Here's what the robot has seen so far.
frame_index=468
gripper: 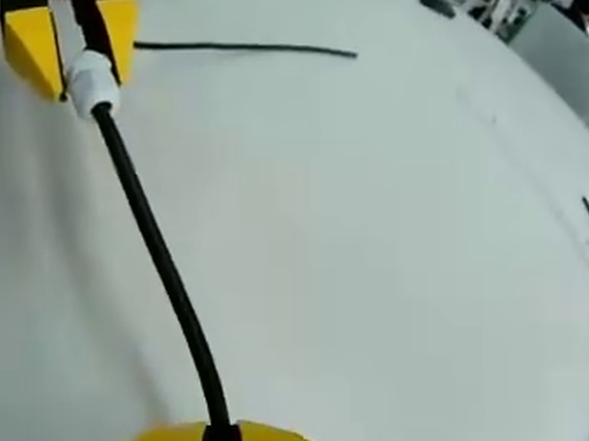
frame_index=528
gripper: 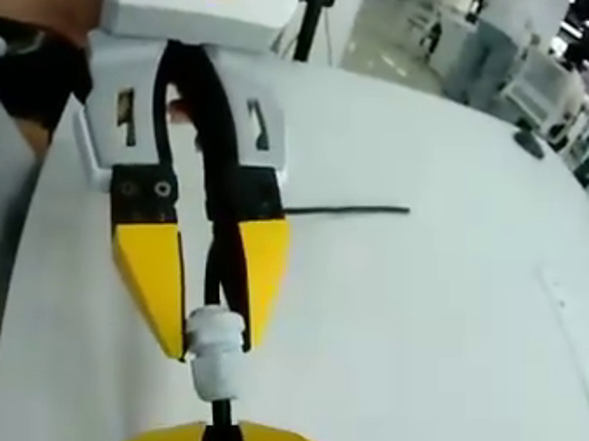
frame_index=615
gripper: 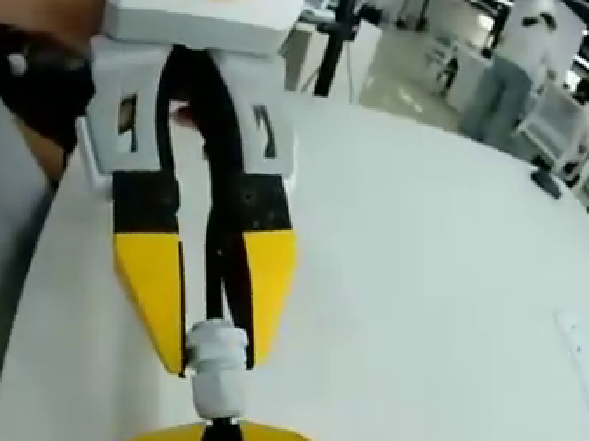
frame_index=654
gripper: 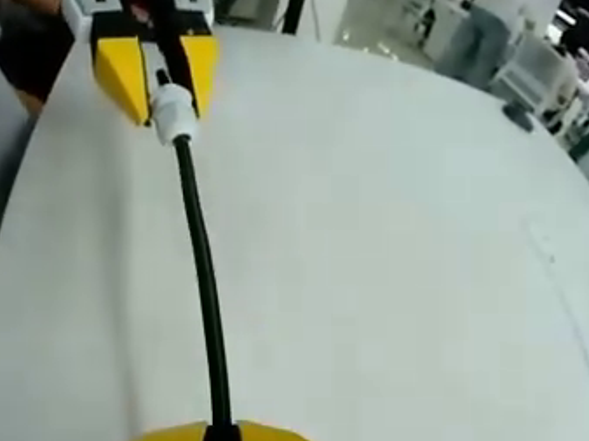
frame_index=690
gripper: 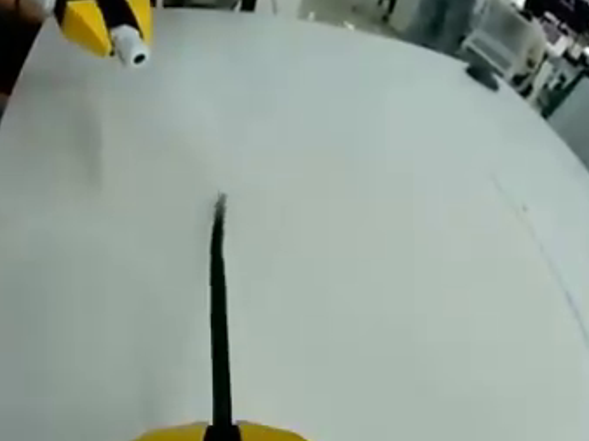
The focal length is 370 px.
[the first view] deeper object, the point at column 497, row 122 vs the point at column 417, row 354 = the point at column 497, row 122
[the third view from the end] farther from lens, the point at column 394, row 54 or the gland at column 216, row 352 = the point at column 394, row 54
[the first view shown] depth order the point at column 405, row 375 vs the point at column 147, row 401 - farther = the point at column 405, row 375
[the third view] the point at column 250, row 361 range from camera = 118 mm
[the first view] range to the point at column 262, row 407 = 152 mm
